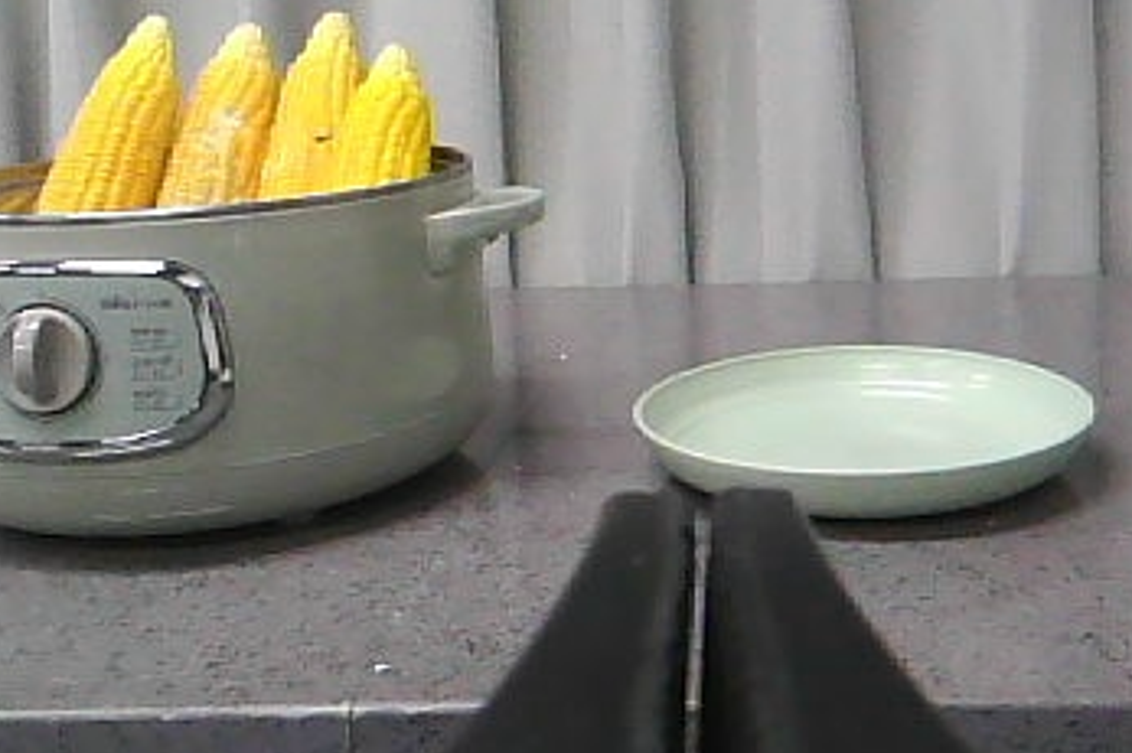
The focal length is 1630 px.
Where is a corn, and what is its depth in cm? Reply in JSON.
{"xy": [112, 151], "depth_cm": 74.9}
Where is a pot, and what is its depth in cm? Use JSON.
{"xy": [236, 363], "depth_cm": 60.8}
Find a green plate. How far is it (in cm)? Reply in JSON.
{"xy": [869, 428], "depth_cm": 73.6}
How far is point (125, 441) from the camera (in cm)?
60.0
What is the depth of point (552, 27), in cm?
111.5
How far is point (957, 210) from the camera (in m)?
1.12
